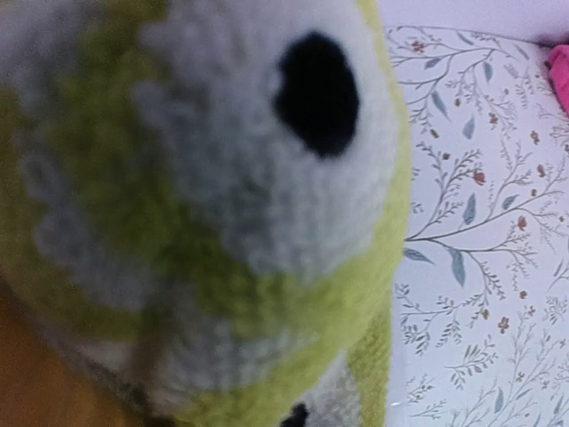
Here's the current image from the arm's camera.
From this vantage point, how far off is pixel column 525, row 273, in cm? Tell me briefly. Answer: Pixel column 525, row 273 sits 23.9 cm from the camera.
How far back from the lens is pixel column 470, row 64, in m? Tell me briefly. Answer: Pixel column 470, row 64 lies at roughly 0.264 m from the camera.
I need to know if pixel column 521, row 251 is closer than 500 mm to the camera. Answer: yep
